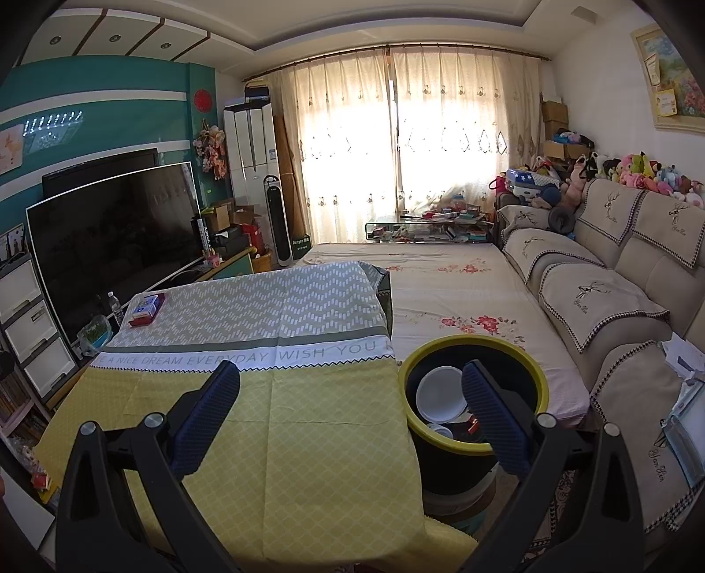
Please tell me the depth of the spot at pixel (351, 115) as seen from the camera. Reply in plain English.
Measured from the camera, the spot at pixel (351, 115) is 253.5 cm away.
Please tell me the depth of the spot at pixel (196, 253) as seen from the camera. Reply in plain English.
Measured from the camera, the spot at pixel (196, 253) is 209.7 cm away.
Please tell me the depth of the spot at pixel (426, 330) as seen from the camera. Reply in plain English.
Measured from the camera, the spot at pixel (426, 330) is 128.6 cm away.
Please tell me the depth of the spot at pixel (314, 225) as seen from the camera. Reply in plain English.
Measured from the camera, the spot at pixel (314, 225) is 316.6 cm away.
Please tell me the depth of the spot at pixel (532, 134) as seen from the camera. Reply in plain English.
Measured from the camera, the spot at pixel (532, 134) is 208.0 cm away.
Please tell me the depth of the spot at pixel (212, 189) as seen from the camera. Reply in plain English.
Measured from the camera, the spot at pixel (212, 189) is 240.0 cm away.
